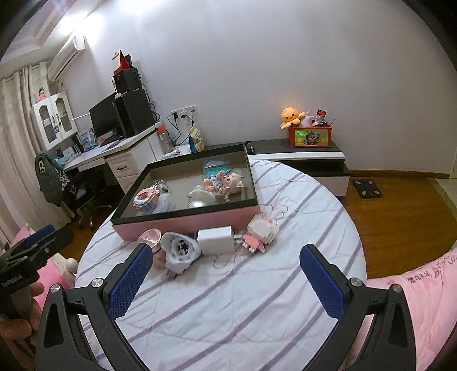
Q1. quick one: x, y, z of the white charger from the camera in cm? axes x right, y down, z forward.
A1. (-1.3, 6.2, 24.1)

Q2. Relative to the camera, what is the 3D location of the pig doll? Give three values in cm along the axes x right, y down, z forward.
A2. (0.8, -2.5, 34.4)

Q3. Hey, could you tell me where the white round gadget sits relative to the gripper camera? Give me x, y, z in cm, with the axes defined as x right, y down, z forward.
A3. (-6.5, 8.2, 24.4)

